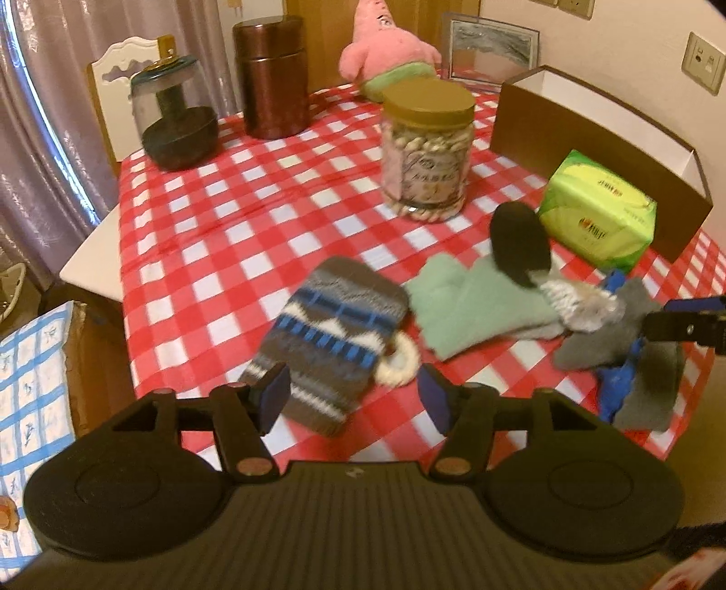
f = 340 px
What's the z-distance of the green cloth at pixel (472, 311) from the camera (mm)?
252 mm from the camera.
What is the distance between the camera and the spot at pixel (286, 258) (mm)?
Depth: 339 mm.
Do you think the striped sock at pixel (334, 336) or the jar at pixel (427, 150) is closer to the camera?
The striped sock is closest.
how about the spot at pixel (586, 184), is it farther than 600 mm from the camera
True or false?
False
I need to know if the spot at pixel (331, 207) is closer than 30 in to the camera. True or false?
True
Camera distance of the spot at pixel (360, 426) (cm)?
Around 23.6 cm.
